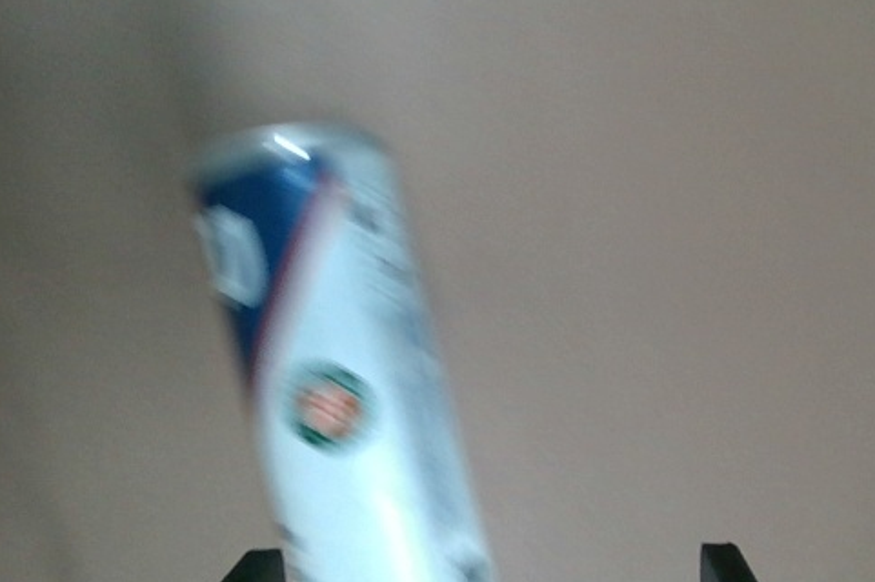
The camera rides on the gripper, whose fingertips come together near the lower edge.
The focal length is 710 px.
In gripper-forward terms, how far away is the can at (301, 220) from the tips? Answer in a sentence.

The axial distance from the jaws to the can at (301, 220) is 105 mm.

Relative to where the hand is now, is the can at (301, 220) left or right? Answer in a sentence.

Relative to the gripper, the can at (301, 220) is on the left.

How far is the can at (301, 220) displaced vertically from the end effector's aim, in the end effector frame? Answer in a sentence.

To bring the jaws onto the can at (301, 220) vertically in the wrist view, the gripper should travel 78 mm up.

